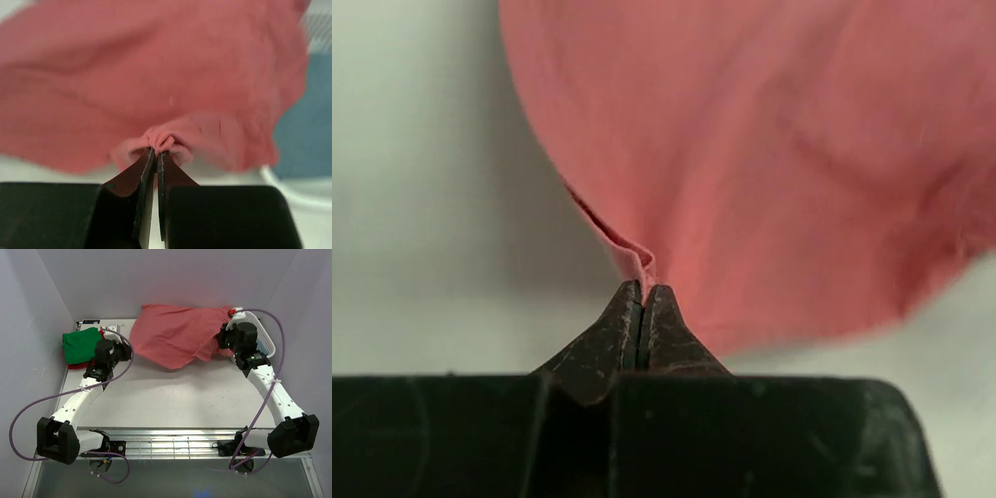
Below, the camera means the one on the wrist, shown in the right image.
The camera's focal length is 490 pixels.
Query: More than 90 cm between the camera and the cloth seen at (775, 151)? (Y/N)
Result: N
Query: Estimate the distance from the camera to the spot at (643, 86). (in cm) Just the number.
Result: 35.1
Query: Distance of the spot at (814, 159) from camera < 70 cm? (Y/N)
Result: Y
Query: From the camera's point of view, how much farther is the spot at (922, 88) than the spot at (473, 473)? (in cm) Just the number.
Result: 38.1
